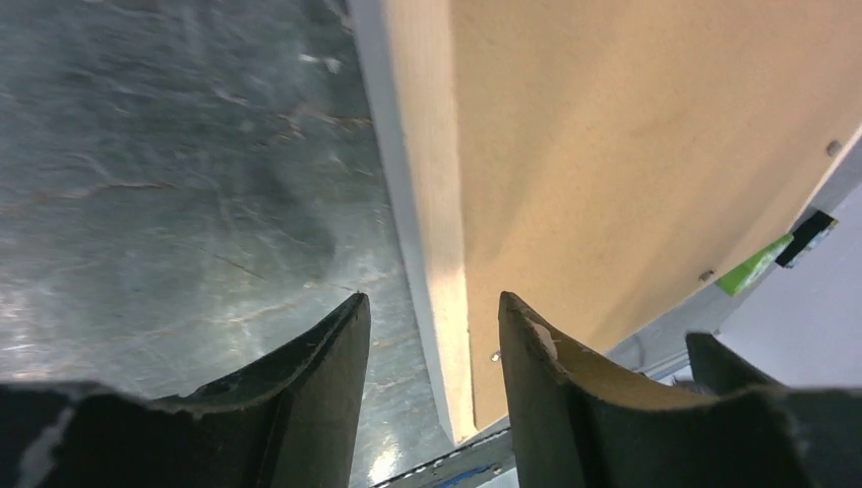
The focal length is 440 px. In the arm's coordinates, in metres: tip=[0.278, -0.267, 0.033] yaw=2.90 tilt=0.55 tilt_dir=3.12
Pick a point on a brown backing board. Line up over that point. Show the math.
Brown backing board: at (623, 124)
Where the gripper would land: (404, 263)
Gap right in the picture ≈ 0.086 m
Gap up in the picture ≈ 0.038 m
Picture right, in the arm's axes = (cos(yaw), sin(yaw)) = (cos(2.90), sin(2.90)) = (-0.971, 0.239)
Picture up, in the arm's axes = (-sin(yaw), cos(yaw)) = (-0.239, -0.971)
Move = gap right × picture right + gap up × picture up = 0.086 × (-0.971, 0.239) + 0.038 × (-0.239, -0.971) = (-0.093, -0.016) m
Target = tip + move = (0.278, -0.267) + (-0.093, -0.016) = (0.185, -0.283) m
Length of the move = √((-0.093)² + (-0.016)²) = 0.094 m
Lined up before moving (within 0.02 m)? 0.094 ≥ 0.02, so no
